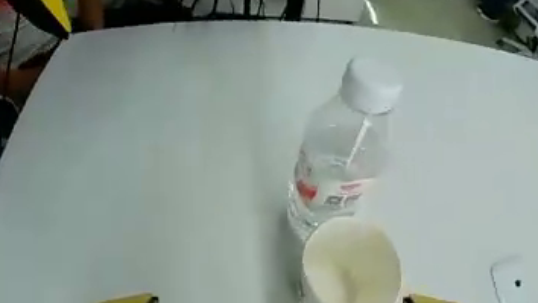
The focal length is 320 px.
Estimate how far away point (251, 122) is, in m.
0.371
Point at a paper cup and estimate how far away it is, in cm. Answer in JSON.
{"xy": [350, 261], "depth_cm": 23.3}
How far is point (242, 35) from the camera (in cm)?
48.2
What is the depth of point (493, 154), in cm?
38.2
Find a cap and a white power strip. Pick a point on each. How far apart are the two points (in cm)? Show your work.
Cap: at (370, 82), depth ≈ 15.6 cm
White power strip: at (511, 280), depth ≈ 26.8 cm
Difference across the image ≈ 28.2 cm
Depth difference = 26.8 - 15.6 = 11.2 cm
Total distance = √(difference across the image² + depth difference²) = √(28.2² + 11.2²) = 30.3 cm
